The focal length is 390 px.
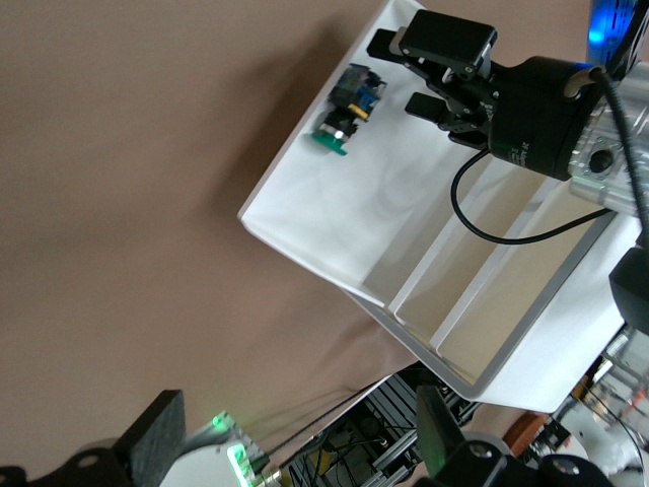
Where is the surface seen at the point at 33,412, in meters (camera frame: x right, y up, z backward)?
(-0.331, -0.185, -0.439)

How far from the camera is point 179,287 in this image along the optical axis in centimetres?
47.0

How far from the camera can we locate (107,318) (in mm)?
436

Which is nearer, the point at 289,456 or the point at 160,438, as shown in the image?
the point at 160,438

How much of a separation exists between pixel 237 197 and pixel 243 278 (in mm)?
117

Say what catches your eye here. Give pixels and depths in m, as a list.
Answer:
- button [344, 101]: 0.334 m
- drawer [335, 203]: 0.439 m

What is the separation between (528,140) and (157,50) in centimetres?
31.4

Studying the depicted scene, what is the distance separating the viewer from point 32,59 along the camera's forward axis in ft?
0.979

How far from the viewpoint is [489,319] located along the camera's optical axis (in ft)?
1.293

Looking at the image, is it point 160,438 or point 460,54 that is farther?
point 460,54

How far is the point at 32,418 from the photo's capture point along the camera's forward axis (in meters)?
0.442

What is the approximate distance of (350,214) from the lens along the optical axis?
45.8cm

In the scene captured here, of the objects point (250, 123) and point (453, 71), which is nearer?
point (453, 71)

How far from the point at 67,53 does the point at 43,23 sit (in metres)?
0.022

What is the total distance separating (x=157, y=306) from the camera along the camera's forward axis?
18.32 inches

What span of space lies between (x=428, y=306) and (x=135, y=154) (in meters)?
0.344

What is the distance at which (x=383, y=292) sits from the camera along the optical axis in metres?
0.500

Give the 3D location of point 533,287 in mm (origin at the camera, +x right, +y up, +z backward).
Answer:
(200, -39, -379)
